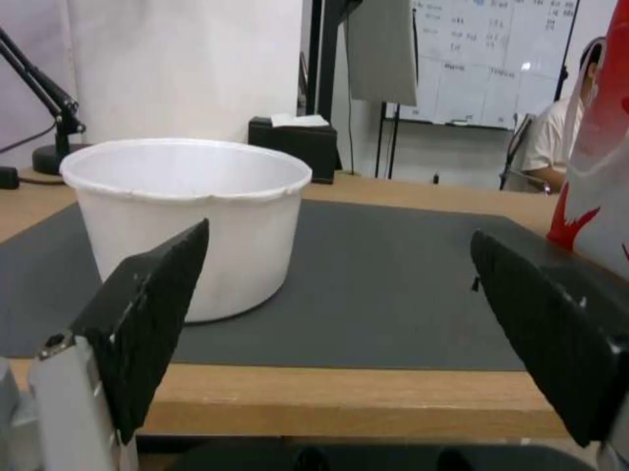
The distance between the lens and pixel <266, 73> is seven hundred ninety-two millimetres.
Pixel <369, 125> is at a depth of two thousand nine hundred fifty-six millimetres.
From the camera, pixel <493, 118> is more distant than the mat near <381, 288> by two thousand five hundred thirty millimetres.
The camera sees pixel <478, 350> at a depth of two hundred ninety-seven millimetres.
